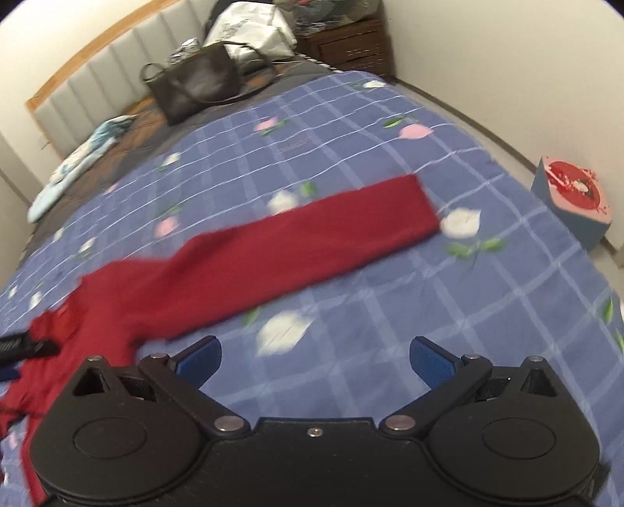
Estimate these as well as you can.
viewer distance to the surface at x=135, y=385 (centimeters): 7.4
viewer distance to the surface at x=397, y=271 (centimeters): 26.8
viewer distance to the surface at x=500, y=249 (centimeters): 24.8
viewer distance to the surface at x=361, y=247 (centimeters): 28.8
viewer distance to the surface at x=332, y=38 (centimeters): 112.1
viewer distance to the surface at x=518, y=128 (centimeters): 83.0
